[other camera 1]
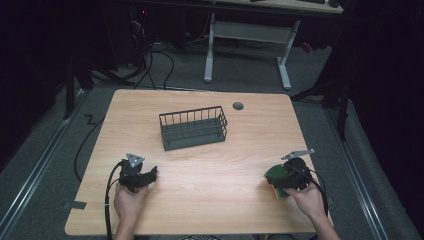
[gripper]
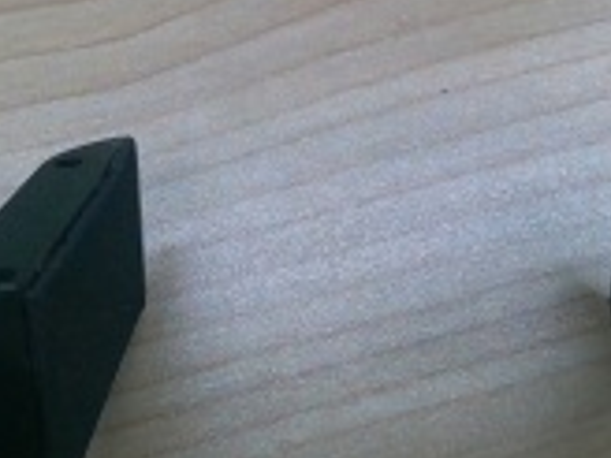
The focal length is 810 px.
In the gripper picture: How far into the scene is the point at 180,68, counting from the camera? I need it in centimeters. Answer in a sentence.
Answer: As far as I can tell, the point at 180,68 is 12.5 cm from the camera.
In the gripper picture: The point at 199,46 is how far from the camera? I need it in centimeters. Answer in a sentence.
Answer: Relative to the camera, the point at 199,46 sits at a depth of 12.7 cm.
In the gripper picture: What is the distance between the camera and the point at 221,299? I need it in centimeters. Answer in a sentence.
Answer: The distance between the camera and the point at 221,299 comes out to 11.0 cm.
